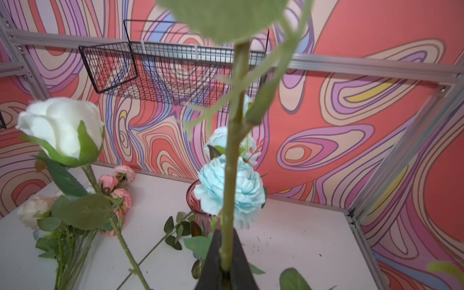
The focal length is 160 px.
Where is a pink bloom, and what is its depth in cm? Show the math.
Position in the image: (119, 192)
Edge pixels: (116, 189), (129, 207)
Size in pixels = √((129 - 116)² + (207 - 189)²) = 22 px
True size ≈ 7.1 cm
Depth = focal length × true size / size in pixels = 160 × 7.1 / 22 = 51.6 cm
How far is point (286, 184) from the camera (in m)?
0.62
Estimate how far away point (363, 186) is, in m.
0.55
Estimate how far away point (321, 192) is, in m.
0.61
